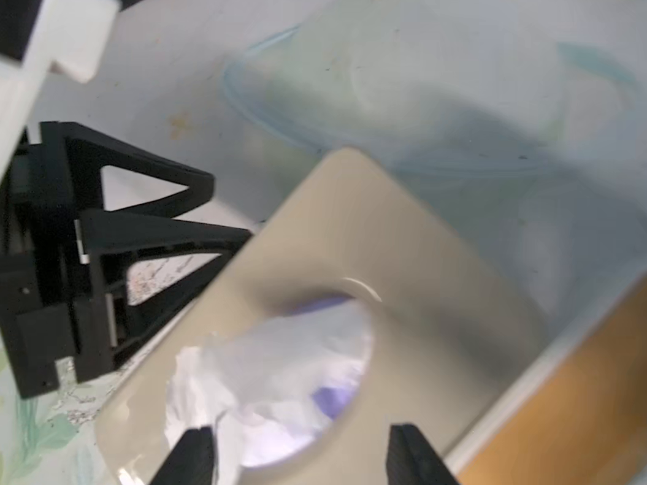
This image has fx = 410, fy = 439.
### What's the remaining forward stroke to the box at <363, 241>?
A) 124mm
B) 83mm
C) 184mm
B

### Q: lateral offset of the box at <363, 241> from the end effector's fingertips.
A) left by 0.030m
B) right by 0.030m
B

